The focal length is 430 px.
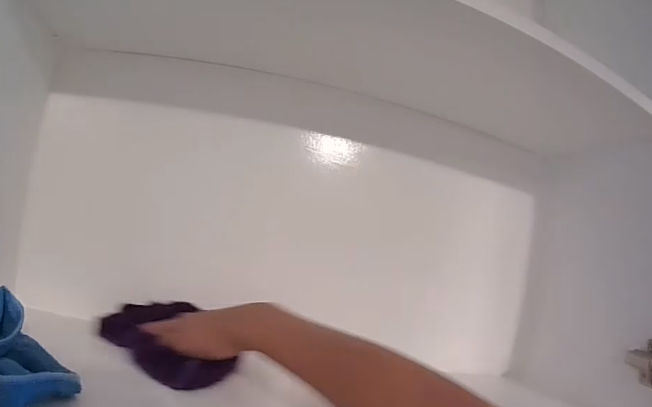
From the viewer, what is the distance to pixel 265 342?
322 millimetres

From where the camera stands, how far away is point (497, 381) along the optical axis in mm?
574

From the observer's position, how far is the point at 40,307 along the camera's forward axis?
42.7 centimetres

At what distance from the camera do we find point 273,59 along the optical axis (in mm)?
504
